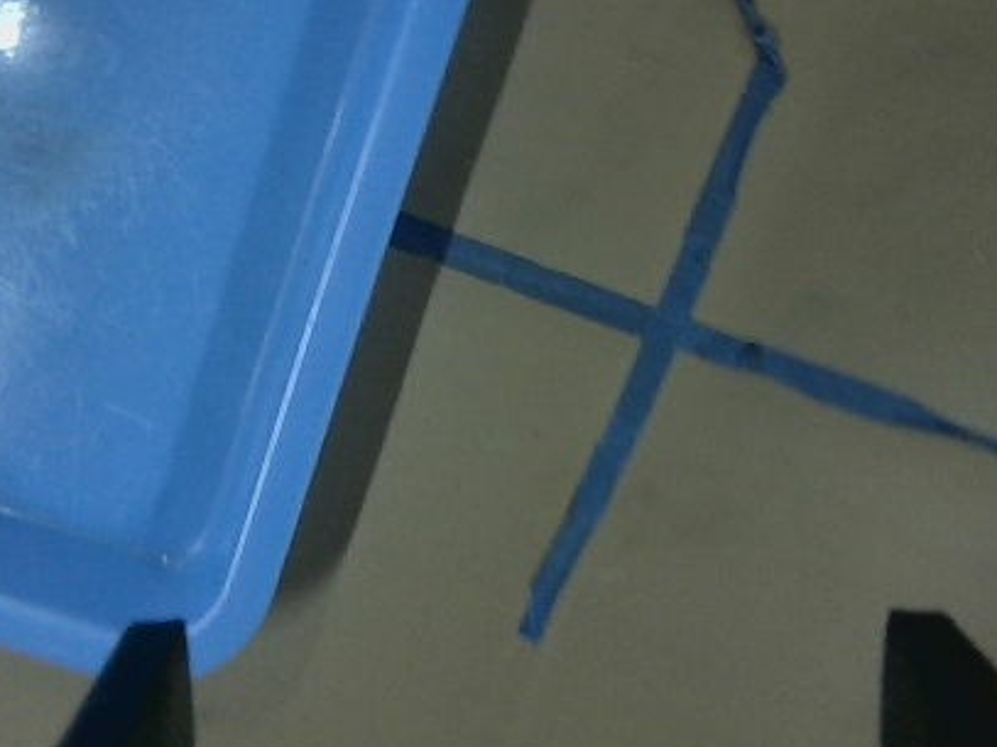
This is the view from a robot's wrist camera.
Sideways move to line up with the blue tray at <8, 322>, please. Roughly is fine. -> From here, 14 cm to the left.
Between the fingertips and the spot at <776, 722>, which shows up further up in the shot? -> The fingertips are further up in the shot.
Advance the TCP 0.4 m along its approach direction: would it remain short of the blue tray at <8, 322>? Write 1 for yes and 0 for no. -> 0
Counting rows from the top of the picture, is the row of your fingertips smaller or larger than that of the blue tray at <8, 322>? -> The row number is larger for the fingertips.
